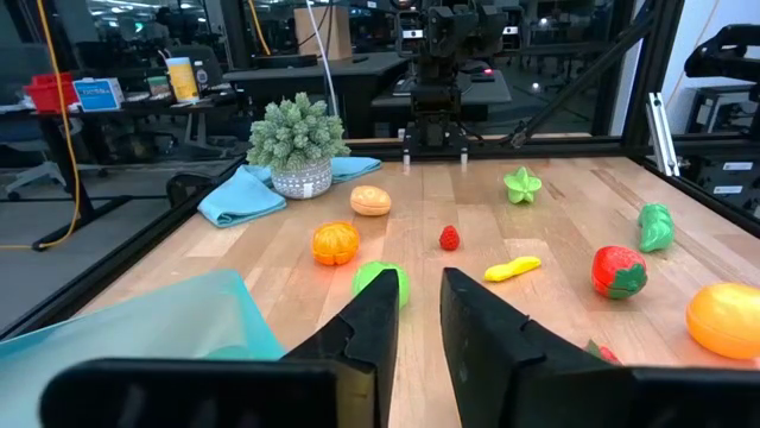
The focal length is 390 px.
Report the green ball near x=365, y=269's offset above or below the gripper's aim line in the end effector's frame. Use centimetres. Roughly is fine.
down by 10 centimetres
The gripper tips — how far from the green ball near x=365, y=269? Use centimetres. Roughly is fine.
23 centimetres
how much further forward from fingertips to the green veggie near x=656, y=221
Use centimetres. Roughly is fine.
29 centimetres
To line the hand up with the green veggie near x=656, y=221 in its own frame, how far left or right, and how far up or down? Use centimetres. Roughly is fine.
right by 28 centimetres; down by 9 centimetres
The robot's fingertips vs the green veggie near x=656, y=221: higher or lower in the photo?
lower
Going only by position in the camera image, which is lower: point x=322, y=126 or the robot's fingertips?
the robot's fingertips
